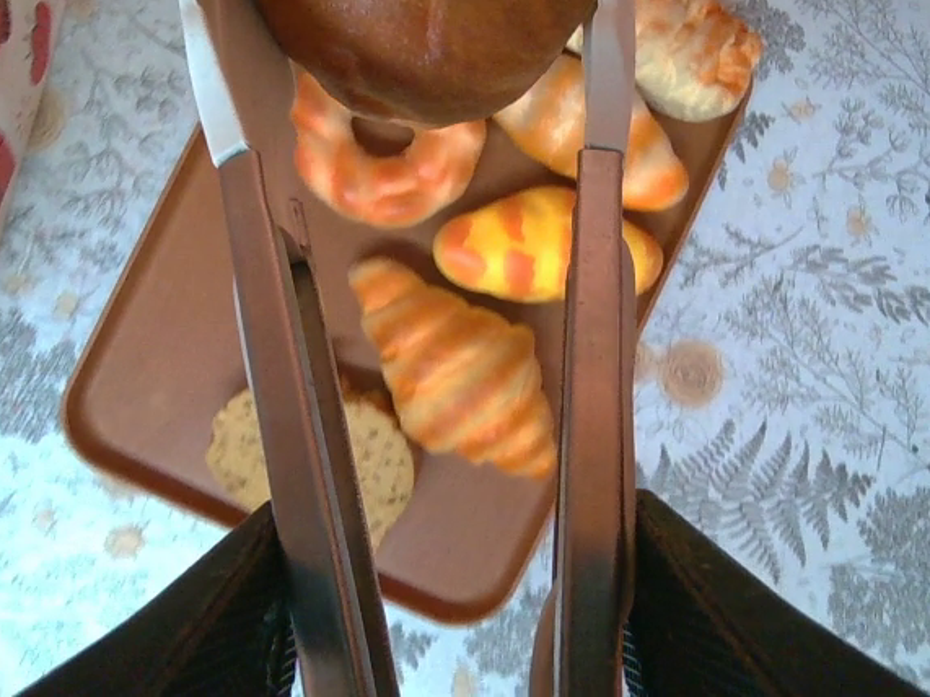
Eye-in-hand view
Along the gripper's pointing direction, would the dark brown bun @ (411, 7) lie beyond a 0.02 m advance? Yes
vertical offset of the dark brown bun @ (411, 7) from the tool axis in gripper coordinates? 0.070 m up
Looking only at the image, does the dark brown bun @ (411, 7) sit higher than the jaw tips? Yes
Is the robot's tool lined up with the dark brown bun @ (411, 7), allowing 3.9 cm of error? No
